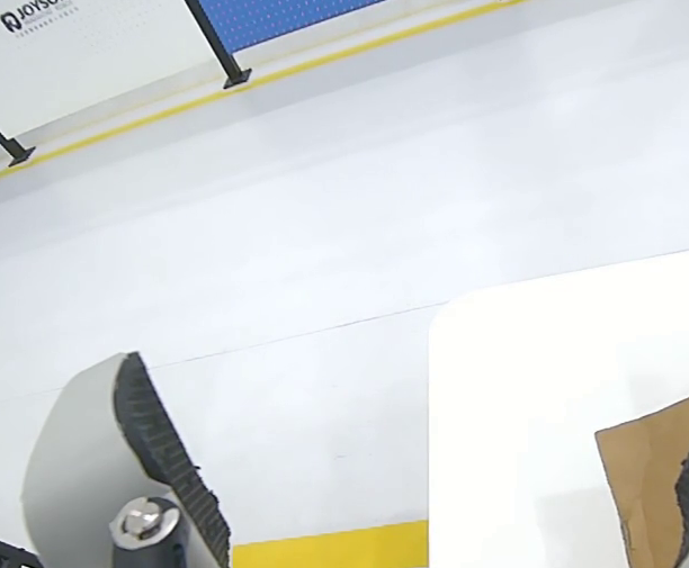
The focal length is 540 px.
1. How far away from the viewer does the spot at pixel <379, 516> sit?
Around 111 centimeters.
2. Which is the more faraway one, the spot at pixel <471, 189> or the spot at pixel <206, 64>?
Looks like the spot at pixel <206, 64>.
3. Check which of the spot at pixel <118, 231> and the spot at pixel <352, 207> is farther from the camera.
The spot at pixel <118, 231>, I'd say.
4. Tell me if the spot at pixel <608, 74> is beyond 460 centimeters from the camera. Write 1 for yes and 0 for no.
0
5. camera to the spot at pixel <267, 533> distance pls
119 centimeters from the camera.
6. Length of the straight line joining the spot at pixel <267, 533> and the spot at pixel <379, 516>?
Looks like 27 centimeters.
